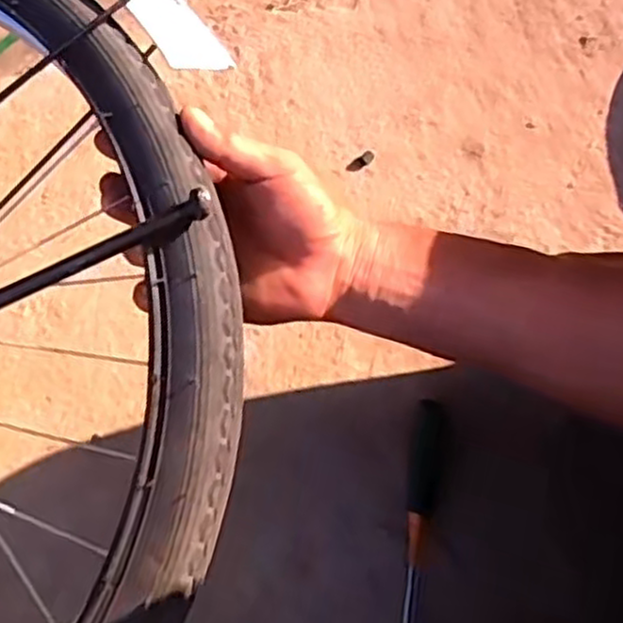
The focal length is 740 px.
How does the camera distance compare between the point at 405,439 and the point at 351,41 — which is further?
the point at 351,41

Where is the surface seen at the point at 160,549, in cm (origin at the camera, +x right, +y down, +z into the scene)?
(-7.0, 10.4, 36.3)

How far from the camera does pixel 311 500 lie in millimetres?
620

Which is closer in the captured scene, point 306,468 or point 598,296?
point 598,296

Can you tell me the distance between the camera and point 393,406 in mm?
628

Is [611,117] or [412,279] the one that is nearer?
[412,279]

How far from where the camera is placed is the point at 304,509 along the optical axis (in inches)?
24.36

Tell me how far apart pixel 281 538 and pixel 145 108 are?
1.218 feet

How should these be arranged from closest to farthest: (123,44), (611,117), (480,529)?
(123,44) < (480,529) < (611,117)

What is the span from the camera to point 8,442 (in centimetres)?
62.4

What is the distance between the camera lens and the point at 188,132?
37.6 cm

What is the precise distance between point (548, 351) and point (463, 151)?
335 millimetres

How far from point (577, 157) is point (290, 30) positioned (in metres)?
0.299

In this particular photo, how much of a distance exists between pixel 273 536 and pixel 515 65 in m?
0.475

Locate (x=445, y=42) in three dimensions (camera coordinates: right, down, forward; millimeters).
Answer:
(133, -267, 708)

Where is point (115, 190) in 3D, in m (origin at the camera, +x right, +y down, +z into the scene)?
(-0.112, -0.069, 0.409)

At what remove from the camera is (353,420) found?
63.1cm

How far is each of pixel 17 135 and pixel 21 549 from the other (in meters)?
0.358

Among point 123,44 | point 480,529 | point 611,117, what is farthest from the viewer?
point 611,117

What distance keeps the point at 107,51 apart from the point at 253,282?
0.149m

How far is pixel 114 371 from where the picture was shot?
2.096 ft

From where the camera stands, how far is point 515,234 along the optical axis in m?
0.670

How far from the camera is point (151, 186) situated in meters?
0.367
